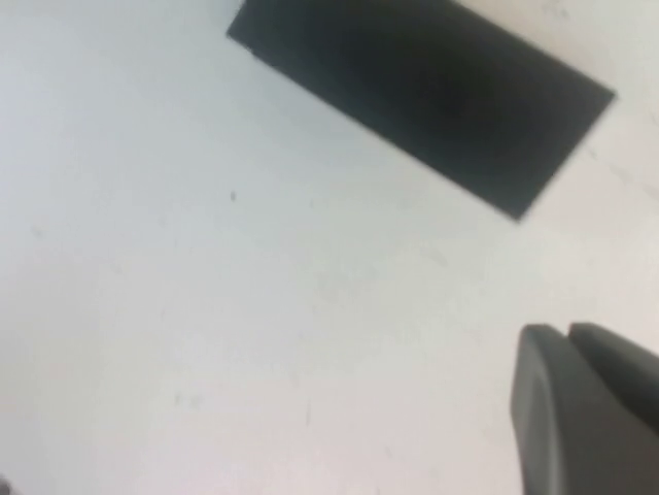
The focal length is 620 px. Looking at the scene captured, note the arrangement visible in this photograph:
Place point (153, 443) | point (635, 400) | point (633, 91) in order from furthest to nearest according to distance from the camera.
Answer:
point (153, 443)
point (633, 91)
point (635, 400)

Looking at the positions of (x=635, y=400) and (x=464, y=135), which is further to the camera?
(x=464, y=135)

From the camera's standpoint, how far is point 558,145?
297 mm

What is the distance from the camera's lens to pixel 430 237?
0.32 m

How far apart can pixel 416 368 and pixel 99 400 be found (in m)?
0.20

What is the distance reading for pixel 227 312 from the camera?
35.6 cm

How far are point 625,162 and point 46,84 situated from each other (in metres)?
0.34

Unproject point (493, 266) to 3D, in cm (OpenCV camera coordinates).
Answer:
(8.3, 0.3, 31.1)

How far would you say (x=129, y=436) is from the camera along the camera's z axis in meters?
0.38

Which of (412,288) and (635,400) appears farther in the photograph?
(412,288)

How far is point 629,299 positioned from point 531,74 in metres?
0.12

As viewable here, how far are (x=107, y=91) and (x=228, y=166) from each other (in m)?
0.09

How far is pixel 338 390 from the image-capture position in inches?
13.31

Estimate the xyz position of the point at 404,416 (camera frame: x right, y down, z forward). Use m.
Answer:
(0.040, 0.082, 0.329)

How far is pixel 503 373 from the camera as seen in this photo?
0.31 metres

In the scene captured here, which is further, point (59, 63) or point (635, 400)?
point (59, 63)

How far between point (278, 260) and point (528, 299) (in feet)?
0.43

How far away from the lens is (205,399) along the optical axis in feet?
1.19

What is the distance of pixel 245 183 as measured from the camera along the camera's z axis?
1.151ft

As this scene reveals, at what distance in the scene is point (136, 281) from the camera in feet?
1.23

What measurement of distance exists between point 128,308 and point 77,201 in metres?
0.07

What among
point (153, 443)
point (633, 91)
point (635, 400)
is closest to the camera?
point (635, 400)

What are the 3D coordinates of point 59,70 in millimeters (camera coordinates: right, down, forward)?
(-166, -118, 390)
